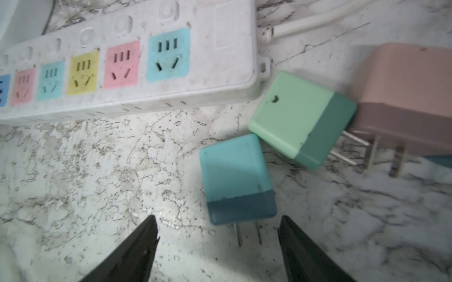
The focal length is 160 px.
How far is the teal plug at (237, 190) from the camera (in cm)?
9.6
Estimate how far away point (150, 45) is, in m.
0.12
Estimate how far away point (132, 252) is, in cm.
6.9
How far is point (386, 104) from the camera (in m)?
0.08
